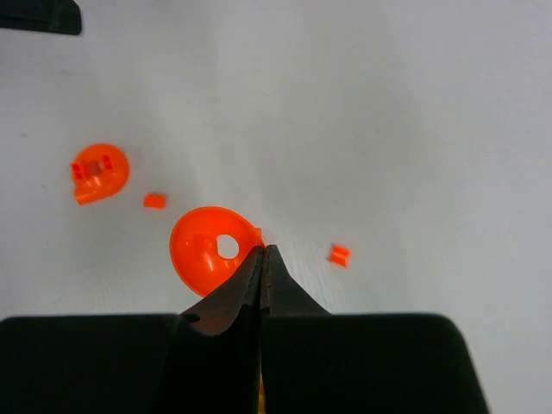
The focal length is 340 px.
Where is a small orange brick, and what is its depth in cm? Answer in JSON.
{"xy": [153, 200], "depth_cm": 29.0}
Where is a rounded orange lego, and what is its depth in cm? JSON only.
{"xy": [202, 267], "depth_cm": 16.4}
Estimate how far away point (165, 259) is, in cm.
29.3
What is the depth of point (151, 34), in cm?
30.7
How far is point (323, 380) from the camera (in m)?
0.030
